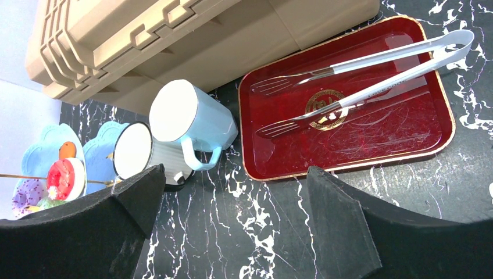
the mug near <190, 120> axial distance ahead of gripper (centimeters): 12.7
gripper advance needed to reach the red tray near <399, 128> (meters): 0.107
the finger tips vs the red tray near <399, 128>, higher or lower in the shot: lower
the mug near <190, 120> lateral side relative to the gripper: left
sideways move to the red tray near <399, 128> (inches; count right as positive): 7.1
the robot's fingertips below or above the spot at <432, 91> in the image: below
